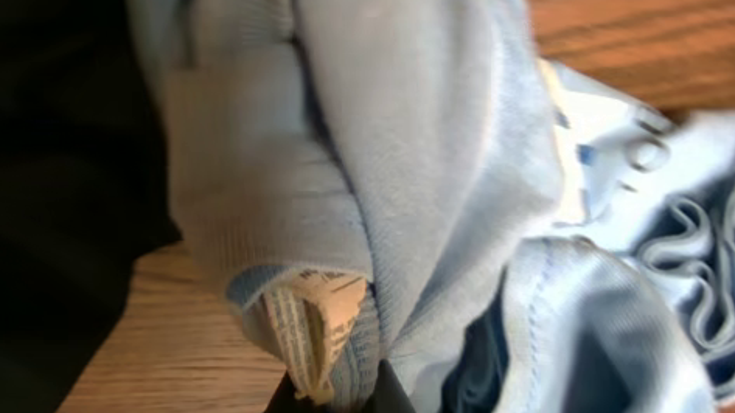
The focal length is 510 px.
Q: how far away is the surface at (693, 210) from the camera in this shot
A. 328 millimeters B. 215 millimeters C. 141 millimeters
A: B
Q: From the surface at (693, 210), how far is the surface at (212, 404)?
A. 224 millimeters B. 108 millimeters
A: A
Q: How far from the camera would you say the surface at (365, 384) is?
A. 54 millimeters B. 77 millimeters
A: B
